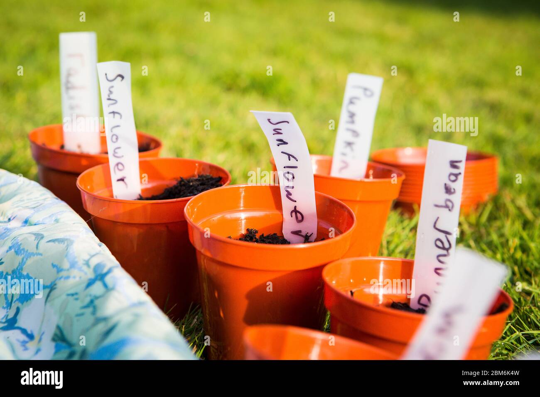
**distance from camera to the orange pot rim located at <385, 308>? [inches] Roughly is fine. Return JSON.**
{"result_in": 14}

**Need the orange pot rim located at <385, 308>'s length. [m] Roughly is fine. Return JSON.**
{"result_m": 0.09}

